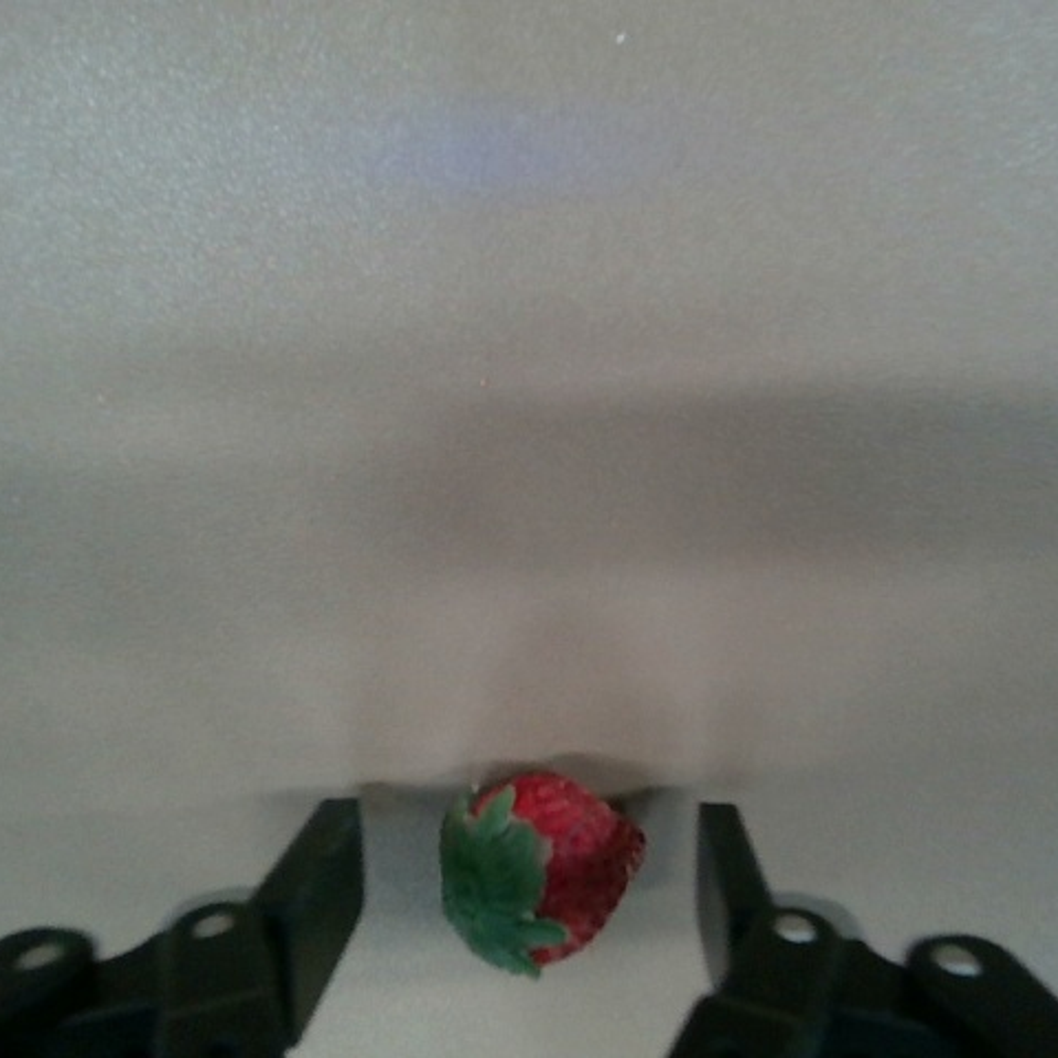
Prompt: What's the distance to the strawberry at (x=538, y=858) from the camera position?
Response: 14.3 cm

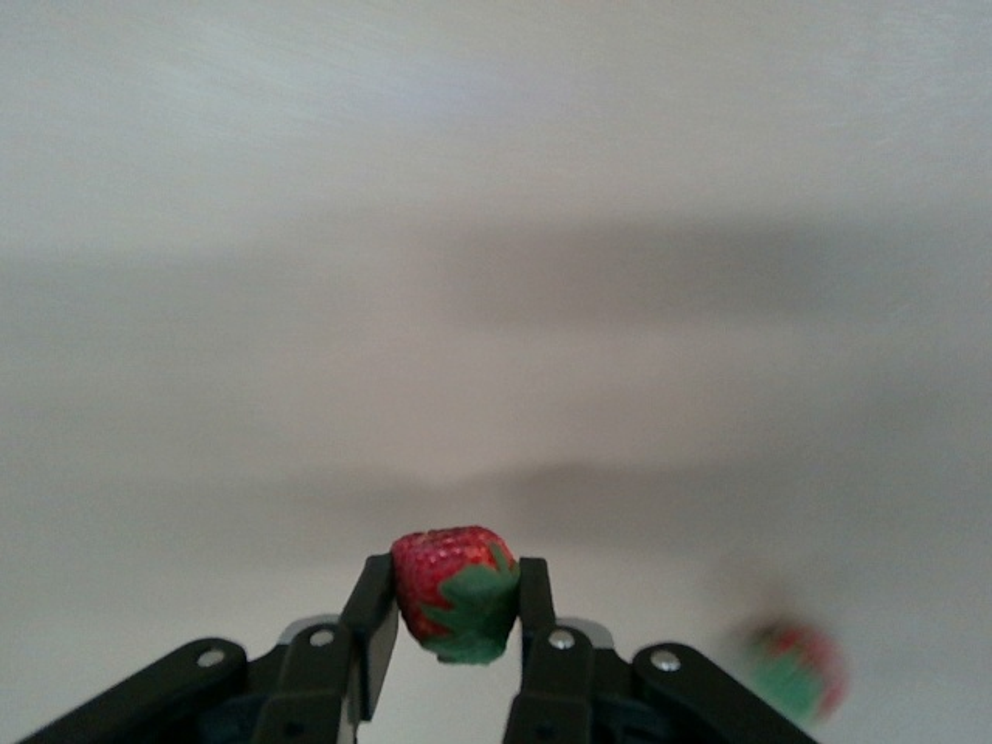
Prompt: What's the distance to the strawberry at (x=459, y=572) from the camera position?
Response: 13.8 cm

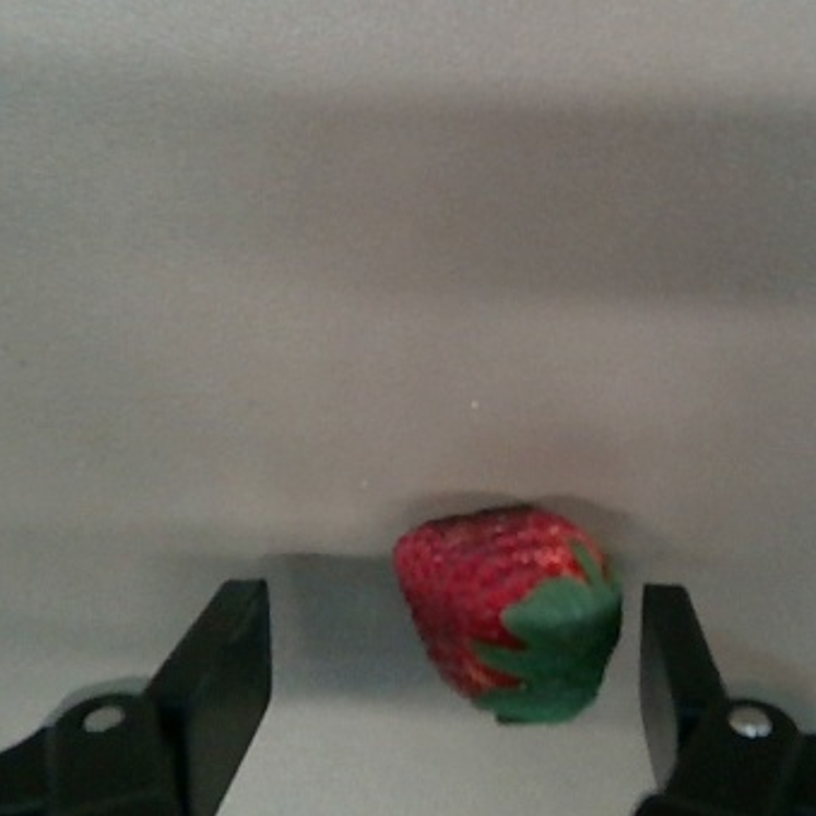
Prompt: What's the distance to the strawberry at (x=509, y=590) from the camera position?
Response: 14.1 cm

